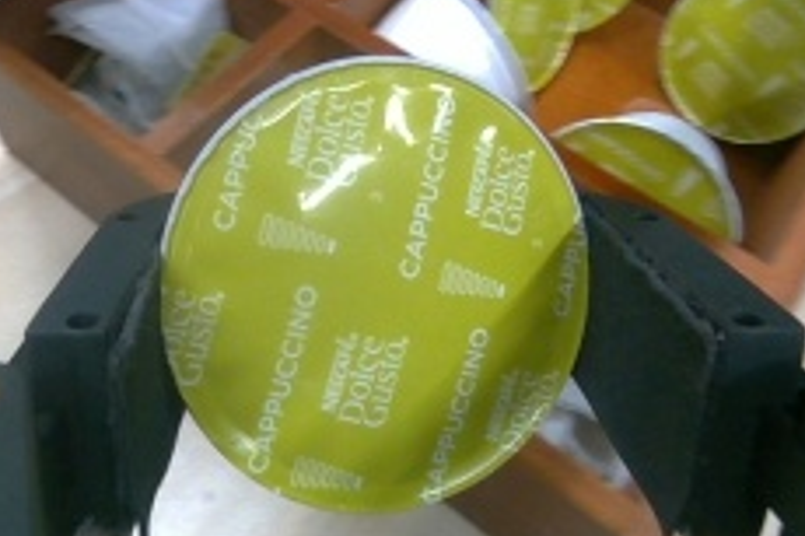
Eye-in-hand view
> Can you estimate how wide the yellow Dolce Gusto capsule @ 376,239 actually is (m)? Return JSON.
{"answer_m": 0.049}
